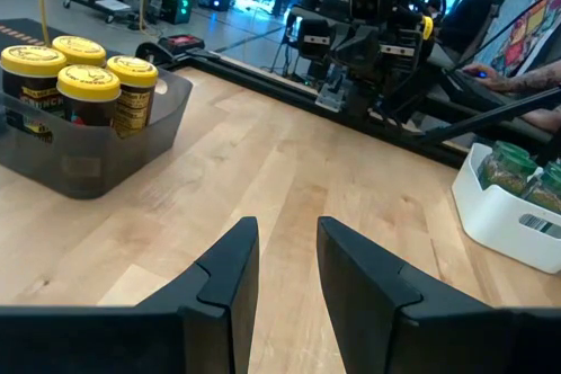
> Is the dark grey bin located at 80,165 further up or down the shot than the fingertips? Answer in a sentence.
The dark grey bin located at 80,165 is further up in the shot.
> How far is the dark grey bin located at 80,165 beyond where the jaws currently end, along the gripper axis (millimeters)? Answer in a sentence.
Looking down the gripper's axis, the fingertips are behind the dark grey bin located at 80,165 by 204 mm.
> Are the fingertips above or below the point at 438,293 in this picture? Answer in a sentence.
The fingertips appear above the point at 438,293 in the picture.
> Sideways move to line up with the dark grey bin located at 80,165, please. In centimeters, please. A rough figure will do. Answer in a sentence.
The sideways correction needed to align the end effector with the dark grey bin located at 80,165 is 16 cm to the left.
